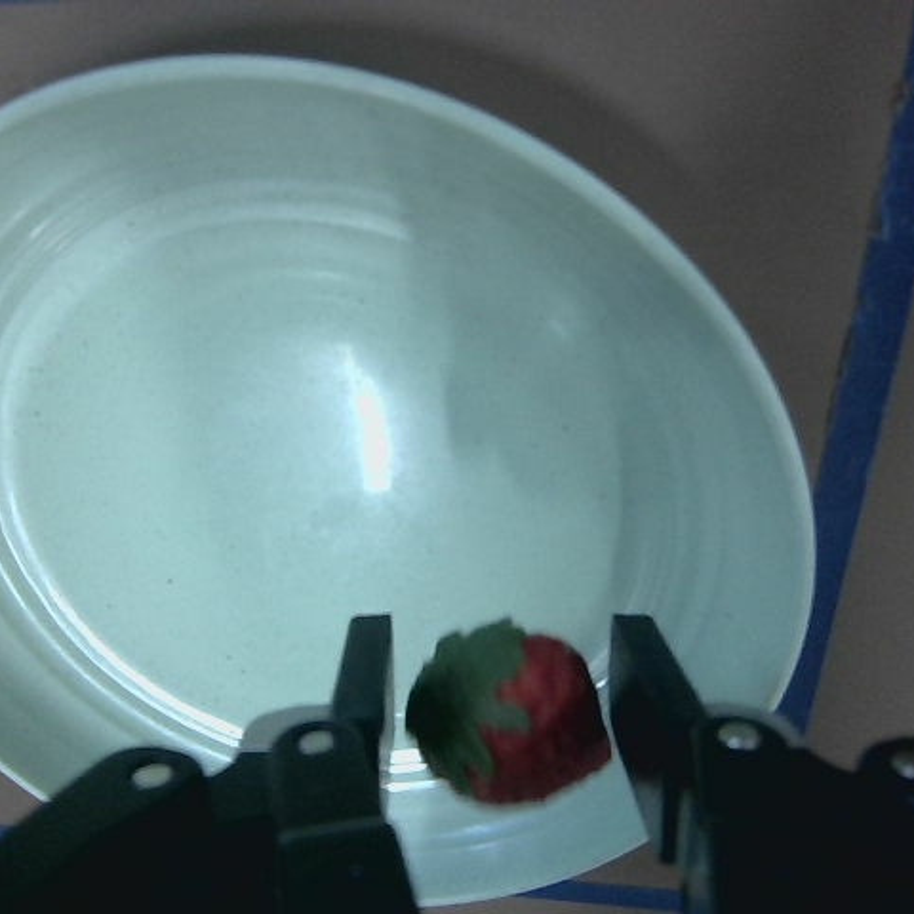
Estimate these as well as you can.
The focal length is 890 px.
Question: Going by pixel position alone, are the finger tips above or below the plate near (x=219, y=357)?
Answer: Below

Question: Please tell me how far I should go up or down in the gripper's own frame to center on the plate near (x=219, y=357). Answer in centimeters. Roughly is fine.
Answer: 5 cm up

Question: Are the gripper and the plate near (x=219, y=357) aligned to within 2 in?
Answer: No

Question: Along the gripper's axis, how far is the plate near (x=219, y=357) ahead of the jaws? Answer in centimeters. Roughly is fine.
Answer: Around 3 cm

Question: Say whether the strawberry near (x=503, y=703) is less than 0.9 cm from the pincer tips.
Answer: No

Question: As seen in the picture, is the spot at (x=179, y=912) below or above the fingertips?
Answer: Below

